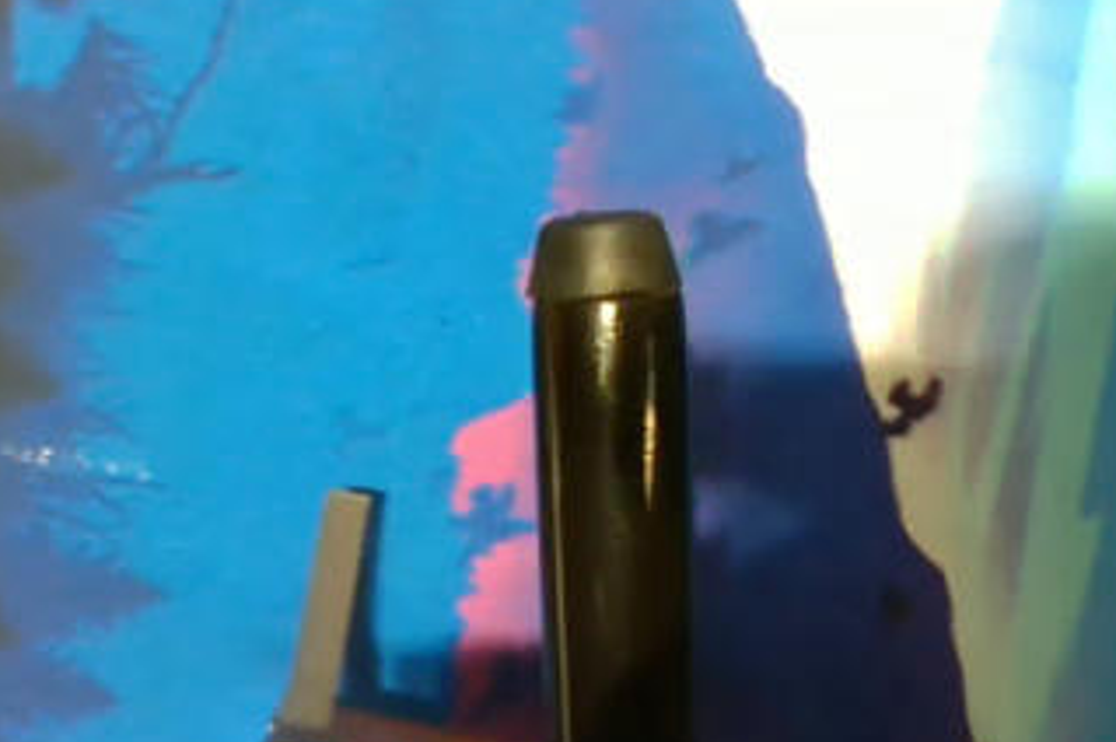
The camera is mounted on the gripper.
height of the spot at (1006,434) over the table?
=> It's 0 millimetres up.
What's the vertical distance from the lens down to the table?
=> The camera is at 344 millimetres.
